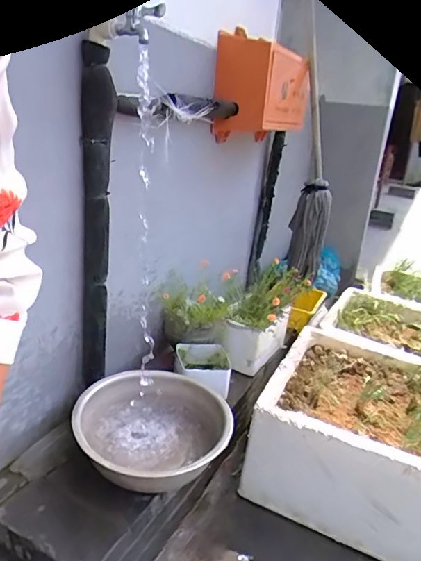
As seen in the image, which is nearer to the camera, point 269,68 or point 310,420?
point 310,420

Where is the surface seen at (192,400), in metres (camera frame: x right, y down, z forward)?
(-0.047, 0.306, 1.135)

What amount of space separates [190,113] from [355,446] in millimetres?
911

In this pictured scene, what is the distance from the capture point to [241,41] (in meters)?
1.505

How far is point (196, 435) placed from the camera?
3.508ft

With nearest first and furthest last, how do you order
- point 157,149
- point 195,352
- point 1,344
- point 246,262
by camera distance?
point 1,344 < point 157,149 < point 195,352 < point 246,262

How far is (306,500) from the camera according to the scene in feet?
3.612

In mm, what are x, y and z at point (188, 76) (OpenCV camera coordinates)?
(-60, -562, 1229)

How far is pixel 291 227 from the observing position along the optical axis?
76.50 inches

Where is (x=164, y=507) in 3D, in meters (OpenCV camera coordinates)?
(-0.103, 0.506, 0.996)

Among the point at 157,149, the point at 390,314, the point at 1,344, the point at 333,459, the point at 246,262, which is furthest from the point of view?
the point at 246,262

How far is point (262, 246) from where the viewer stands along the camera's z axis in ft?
6.913

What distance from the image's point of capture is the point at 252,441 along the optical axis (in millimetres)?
1155

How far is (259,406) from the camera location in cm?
111.0

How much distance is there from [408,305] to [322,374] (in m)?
0.732

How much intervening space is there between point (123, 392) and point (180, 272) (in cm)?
44.3

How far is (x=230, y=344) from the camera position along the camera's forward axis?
4.645ft

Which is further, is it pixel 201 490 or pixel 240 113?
pixel 240 113

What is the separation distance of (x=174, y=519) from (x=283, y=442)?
1.078 feet

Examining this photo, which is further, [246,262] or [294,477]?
[246,262]

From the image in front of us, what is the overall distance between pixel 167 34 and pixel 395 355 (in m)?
1.170

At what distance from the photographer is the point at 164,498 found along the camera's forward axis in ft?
3.209

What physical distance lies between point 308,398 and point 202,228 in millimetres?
710
